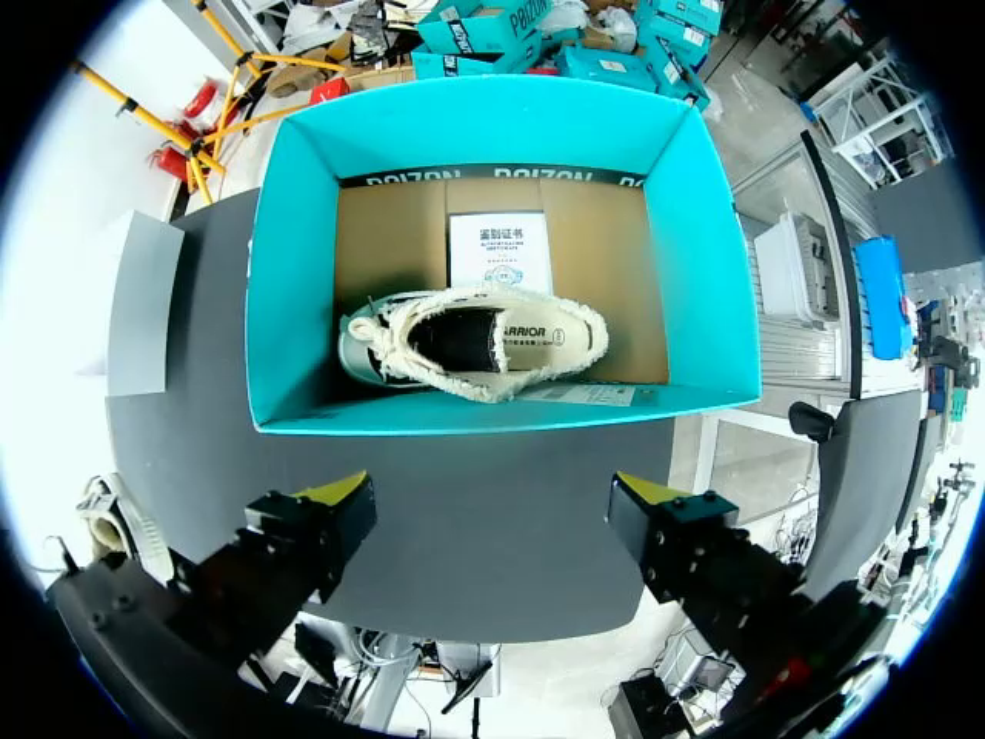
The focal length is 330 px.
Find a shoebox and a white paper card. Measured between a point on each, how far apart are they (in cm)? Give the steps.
Shoebox: pixel (293, 277), depth: about 25.2 cm
White paper card: pixel (500, 247), depth: about 34.5 cm
Offset in the image plane: about 20.1 cm
Depth offset = 34.5 - 25.2 = 9.3 cm
Straight-line distance = sqrt(offset in the image plane^2 + depth offset^2) = sqrt(20.1^2 + 9.3^2) = 22.1 cm
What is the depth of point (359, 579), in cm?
35.1
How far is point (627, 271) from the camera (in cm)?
34.3
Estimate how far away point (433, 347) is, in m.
0.276
